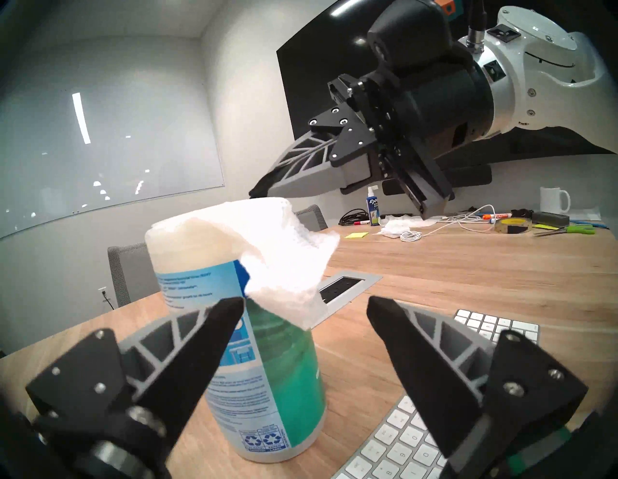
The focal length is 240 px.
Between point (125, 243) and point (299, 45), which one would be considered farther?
point (125, 243)

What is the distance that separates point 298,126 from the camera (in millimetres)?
1433

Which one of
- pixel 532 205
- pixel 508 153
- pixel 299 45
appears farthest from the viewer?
pixel 299 45

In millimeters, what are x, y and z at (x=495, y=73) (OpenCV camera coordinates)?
(121, -105, 120)

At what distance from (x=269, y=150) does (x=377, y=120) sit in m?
1.93

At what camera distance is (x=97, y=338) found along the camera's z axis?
61 millimetres

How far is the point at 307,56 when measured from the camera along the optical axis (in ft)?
4.01

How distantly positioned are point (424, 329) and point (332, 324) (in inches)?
12.24

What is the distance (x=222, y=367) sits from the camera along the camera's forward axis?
0.15m

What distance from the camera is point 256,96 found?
1.87 meters

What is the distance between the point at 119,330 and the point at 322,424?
53.2 cm

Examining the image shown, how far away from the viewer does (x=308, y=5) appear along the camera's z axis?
4.066ft

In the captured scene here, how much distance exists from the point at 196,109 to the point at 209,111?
0.498ft

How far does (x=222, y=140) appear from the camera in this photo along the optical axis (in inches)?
97.87

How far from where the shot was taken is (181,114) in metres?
2.35

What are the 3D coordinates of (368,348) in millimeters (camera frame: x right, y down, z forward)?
(82, 148, 303)

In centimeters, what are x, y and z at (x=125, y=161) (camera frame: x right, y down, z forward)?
(-175.1, -73.3, 201.6)

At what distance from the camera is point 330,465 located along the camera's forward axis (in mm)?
162

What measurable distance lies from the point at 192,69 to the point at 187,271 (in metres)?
3.22

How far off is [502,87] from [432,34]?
67mm

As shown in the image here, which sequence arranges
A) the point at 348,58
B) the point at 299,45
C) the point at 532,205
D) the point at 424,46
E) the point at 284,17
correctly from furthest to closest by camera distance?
1. the point at 284,17
2. the point at 299,45
3. the point at 348,58
4. the point at 532,205
5. the point at 424,46

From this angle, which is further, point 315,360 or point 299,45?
point 299,45

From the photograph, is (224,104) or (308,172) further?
(224,104)
